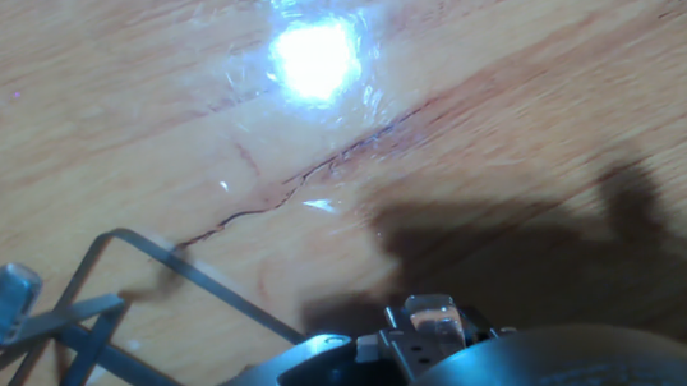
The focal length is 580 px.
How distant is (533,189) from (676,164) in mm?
72

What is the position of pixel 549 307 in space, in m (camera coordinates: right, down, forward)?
(0.106, 0.059, 0.300)

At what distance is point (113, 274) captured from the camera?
298 millimetres

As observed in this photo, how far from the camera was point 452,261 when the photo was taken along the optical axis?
298 millimetres

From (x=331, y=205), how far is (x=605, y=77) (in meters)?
0.150

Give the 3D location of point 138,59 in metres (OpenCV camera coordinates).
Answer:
(-0.103, -0.067, 0.288)

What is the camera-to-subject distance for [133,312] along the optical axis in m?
0.300

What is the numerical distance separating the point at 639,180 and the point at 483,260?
0.087 metres

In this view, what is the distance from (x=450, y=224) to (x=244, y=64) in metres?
0.132

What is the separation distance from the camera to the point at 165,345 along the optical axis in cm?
30.1

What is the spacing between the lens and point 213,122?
11.44 inches

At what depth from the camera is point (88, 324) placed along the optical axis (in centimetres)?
30.0

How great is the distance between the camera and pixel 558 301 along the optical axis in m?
0.299

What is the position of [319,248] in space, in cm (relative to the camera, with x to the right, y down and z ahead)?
(-1.2, 2.9, 29.7)

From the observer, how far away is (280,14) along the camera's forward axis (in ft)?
0.936

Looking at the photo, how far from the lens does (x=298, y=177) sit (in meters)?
0.293

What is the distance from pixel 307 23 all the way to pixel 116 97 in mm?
103
